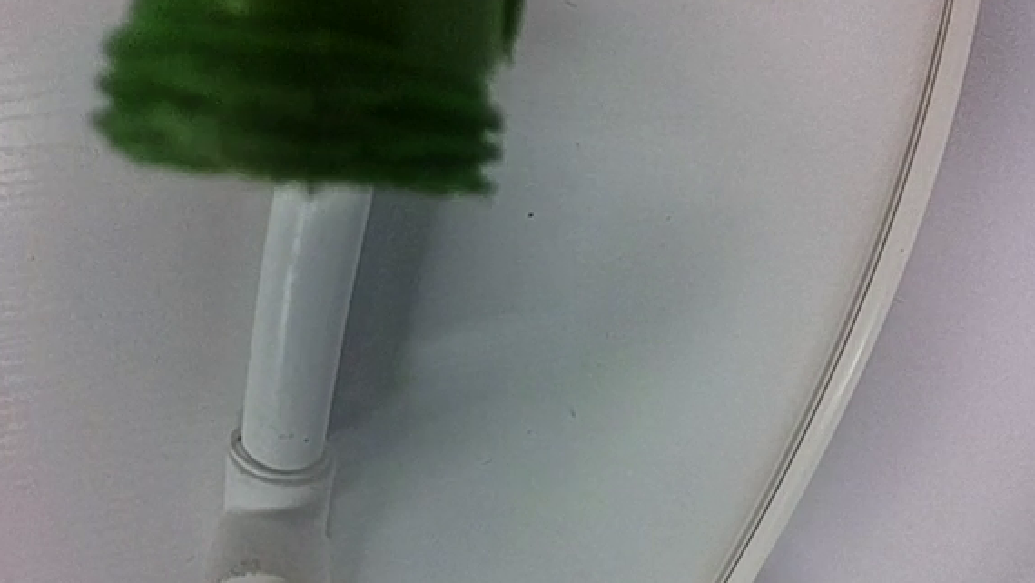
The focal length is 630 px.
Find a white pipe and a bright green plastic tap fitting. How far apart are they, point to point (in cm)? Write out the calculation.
White pipe: pixel (313, 229), depth ≈ 15.2 cm
Bright green plastic tap fitting: pixel (313, 48), depth ≈ 13.8 cm
Offset in the image plane ≈ 4.4 cm
Depth offset = 15.2 − 13.8 = 1.4 cm
Distance = √(offset in the image plane² + depth offset²) = √(4.4² + 1.4²) = 4.6 cm
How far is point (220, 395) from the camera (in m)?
0.18
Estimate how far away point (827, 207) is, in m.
0.34
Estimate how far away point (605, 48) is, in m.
0.20
